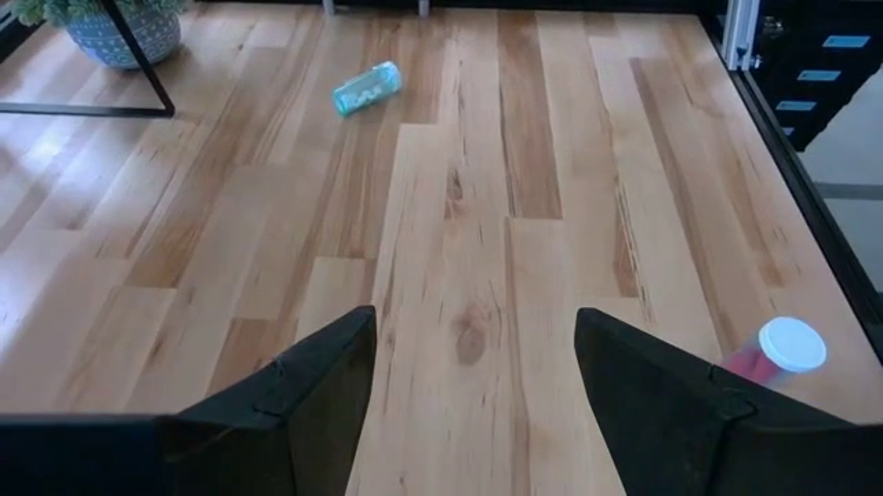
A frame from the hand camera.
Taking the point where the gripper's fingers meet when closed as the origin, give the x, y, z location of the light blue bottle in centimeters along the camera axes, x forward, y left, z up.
[29.5, 7.5, 17.1]

